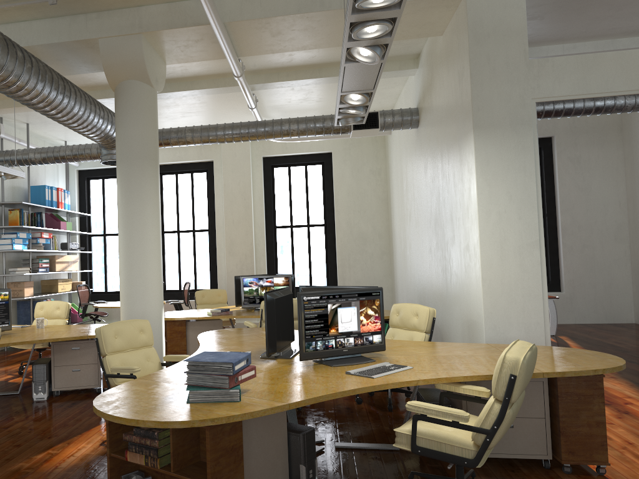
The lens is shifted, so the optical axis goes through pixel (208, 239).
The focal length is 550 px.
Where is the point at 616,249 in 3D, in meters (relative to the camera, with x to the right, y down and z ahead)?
(8.36, 0.21, 11.36)

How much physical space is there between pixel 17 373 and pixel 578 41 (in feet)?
30.4

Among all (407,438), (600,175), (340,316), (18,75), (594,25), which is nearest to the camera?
(407,438)

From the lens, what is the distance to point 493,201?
544cm

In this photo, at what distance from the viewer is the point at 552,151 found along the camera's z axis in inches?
466

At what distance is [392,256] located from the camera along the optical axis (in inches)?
468

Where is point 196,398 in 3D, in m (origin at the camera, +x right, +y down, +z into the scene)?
(-0.07, 0.91, 3.16)

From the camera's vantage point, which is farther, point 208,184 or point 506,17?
point 208,184

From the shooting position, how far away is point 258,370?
4037 mm

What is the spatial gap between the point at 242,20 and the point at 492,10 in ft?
8.21

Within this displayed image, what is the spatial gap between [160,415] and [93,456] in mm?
1873

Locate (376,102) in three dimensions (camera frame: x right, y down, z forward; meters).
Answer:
(3.17, -2.59, 10.45)

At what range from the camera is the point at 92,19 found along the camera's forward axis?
633 centimetres

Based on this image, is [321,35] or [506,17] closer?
[506,17]

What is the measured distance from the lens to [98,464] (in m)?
4.30

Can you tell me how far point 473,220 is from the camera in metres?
5.60

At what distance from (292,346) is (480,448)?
2201 millimetres

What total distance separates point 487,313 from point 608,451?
60.3 inches

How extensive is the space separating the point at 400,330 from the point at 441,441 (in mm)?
2936

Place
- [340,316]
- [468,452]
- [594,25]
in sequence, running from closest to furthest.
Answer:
[468,452], [340,316], [594,25]

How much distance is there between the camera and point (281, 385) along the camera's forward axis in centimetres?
353

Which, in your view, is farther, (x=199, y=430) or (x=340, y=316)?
(x=340, y=316)

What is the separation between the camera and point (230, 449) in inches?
118
